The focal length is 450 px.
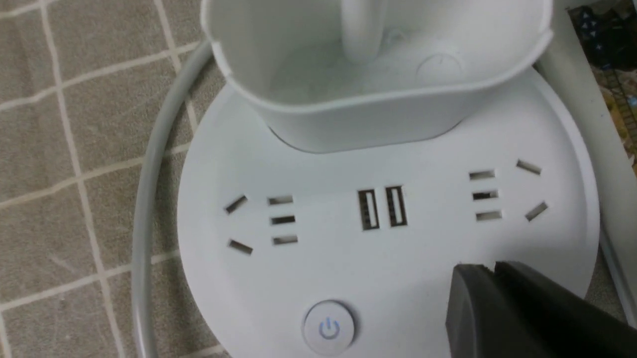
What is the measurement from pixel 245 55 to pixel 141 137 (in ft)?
0.278

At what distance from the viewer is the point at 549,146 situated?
139 mm

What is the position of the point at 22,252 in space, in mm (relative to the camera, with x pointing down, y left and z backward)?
(27, 116, -176)

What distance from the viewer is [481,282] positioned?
104 mm

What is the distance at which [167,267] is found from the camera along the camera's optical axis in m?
0.172

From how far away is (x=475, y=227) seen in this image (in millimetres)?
138

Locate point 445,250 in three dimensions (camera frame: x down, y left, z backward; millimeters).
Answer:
(20, -38, -138)

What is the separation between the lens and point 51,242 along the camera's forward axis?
0.176 m

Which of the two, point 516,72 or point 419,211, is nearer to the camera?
point 516,72

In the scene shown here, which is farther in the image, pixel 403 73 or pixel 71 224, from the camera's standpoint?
pixel 71 224

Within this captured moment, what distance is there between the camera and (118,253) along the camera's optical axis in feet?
0.565

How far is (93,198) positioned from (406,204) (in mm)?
120

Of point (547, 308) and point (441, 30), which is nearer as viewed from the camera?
point (547, 308)

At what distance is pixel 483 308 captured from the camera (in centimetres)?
9.5

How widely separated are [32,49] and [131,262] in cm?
9.7

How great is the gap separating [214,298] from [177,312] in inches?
1.45

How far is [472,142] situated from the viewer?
0.460 feet

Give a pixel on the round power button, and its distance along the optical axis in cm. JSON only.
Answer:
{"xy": [329, 327], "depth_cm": 13.5}
